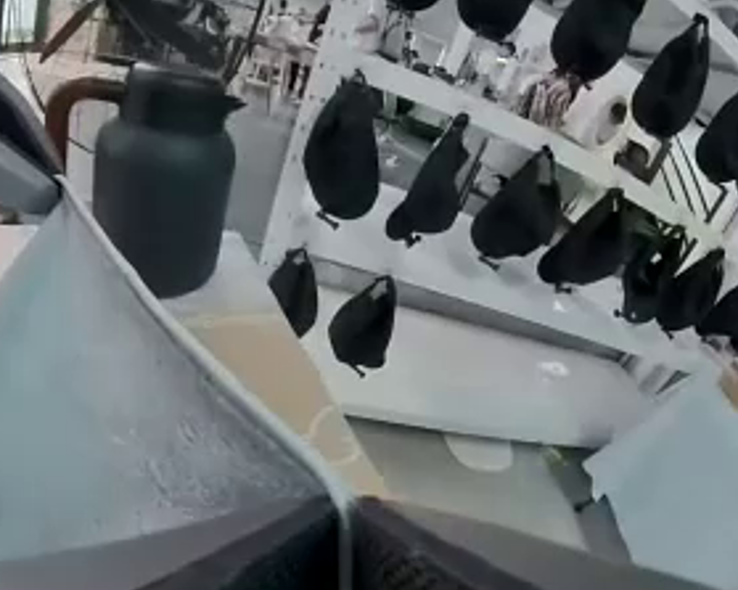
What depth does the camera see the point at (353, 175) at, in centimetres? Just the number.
70.8
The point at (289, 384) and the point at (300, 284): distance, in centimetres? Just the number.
52.0
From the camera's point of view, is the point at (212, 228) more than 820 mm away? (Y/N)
N
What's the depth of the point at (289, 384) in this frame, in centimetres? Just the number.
34.9
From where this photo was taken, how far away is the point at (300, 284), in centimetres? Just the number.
85.3
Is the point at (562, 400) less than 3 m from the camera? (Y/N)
Y
